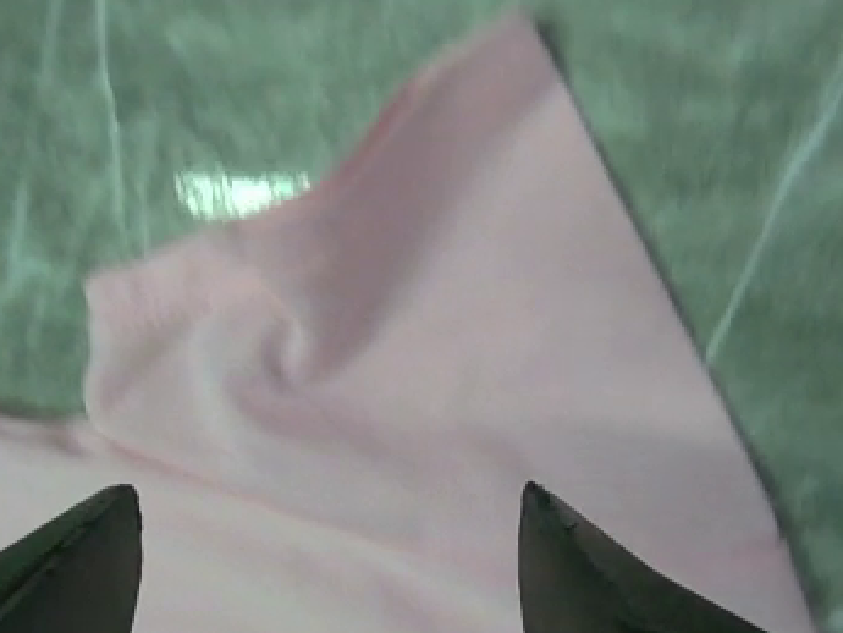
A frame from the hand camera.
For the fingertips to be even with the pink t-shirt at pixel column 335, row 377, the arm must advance 8.1 centimetres.
